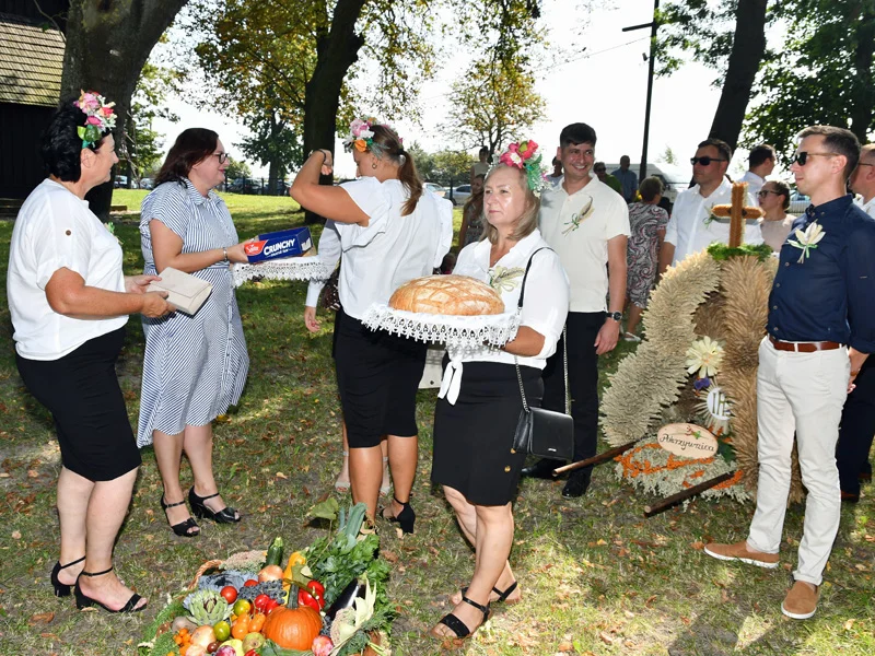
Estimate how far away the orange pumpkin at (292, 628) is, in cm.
254.7
